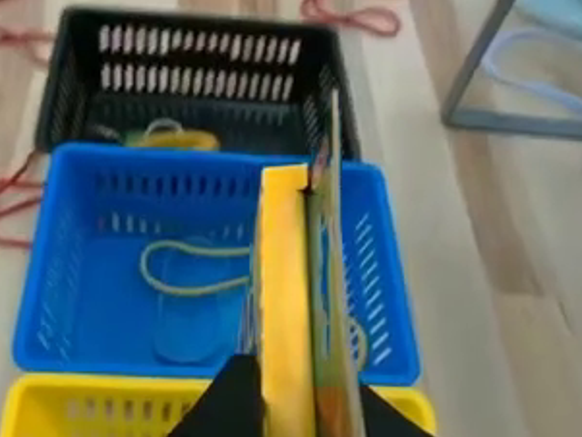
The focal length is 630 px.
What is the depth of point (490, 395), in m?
0.300
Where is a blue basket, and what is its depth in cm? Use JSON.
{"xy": [130, 196], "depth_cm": 30.4}
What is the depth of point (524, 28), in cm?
47.1
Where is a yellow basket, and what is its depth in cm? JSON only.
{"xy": [87, 424], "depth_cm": 23.7}
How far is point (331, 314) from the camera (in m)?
0.087
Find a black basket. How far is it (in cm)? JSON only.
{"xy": [232, 76], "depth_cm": 37.7}
